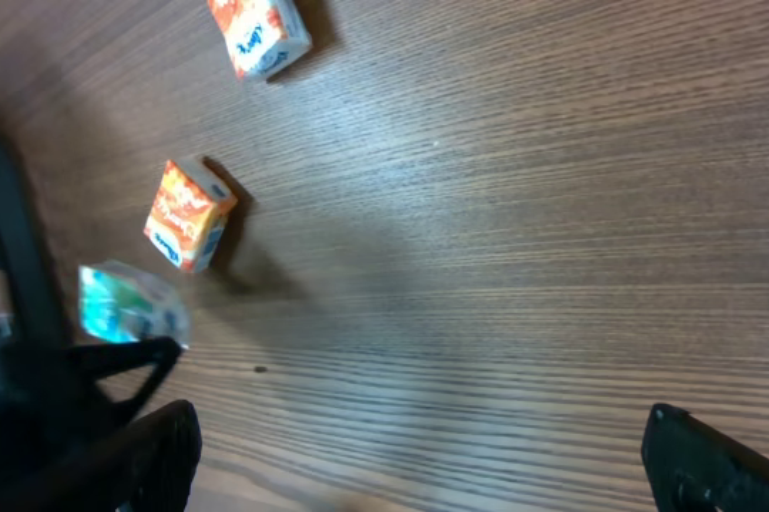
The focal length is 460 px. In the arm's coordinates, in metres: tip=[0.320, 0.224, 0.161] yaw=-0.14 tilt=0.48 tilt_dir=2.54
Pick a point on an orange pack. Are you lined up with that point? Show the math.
Orange pack: at (195, 199)
Where the gripper would land: (559, 258)
Offset right in the picture ≈ -0.241 m
Offset up in the picture ≈ 0.024 m
Picture right, in the arm's axes = (cos(yaw), sin(yaw)) = (cos(-0.14), sin(-0.14)) = (0.990, -0.140)
Picture up, in the arm's axes = (-sin(yaw), cos(yaw)) = (0.140, 0.990)
Move = offset right × picture right + offset up × picture up = -0.241 × (0.990, -0.140) + 0.024 × (0.140, 0.990) = (-0.235, 0.057) m
Target = tip + move = (0.320, 0.224) + (-0.235, 0.057) = (0.085, 0.281) m
Distance to move = √((-0.235)² + 0.057²) = 0.242 m
Lined up (within 0.02 m)? 0.242 ≥ 0.02, so no
